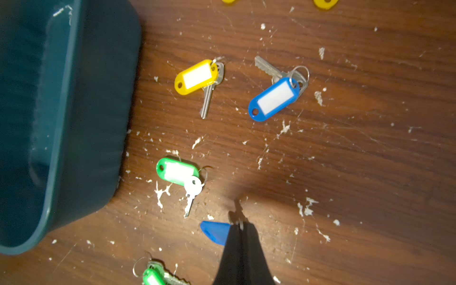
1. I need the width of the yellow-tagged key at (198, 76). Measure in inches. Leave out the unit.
0.9
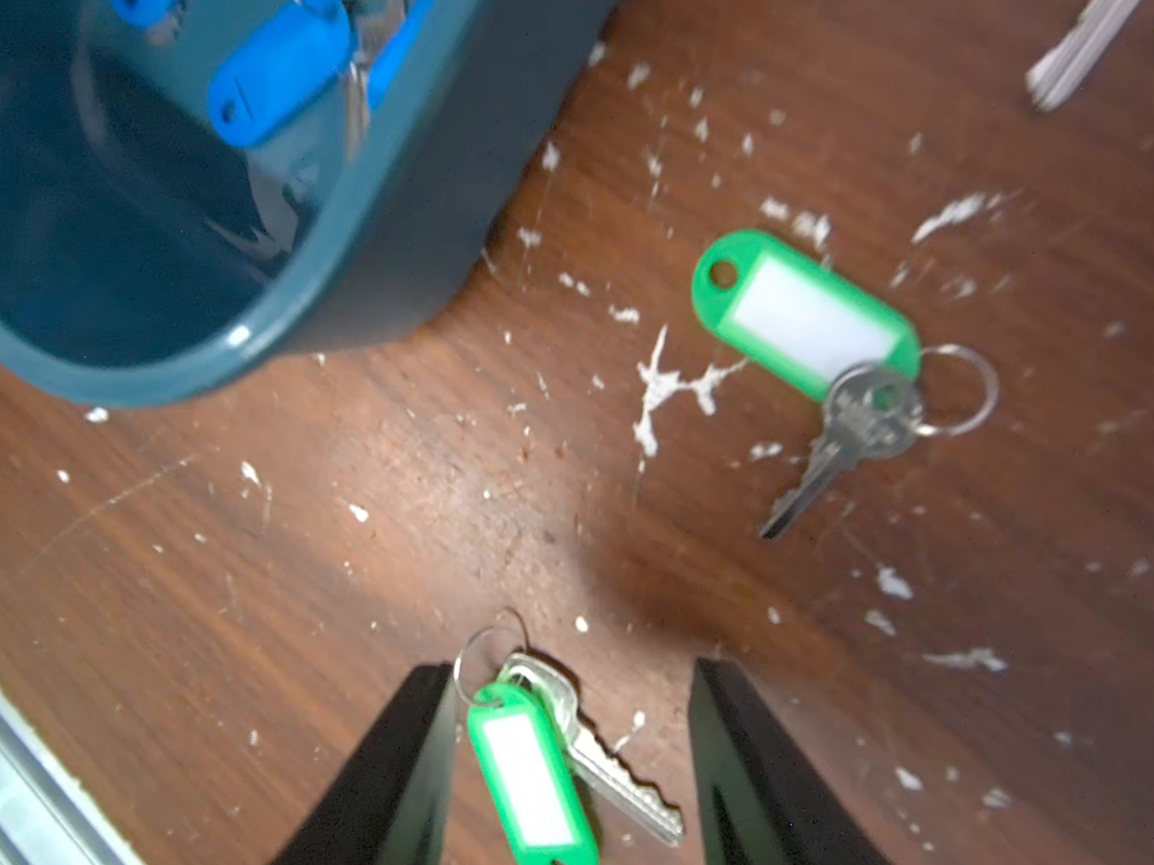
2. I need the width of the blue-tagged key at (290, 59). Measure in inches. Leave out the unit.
1.0
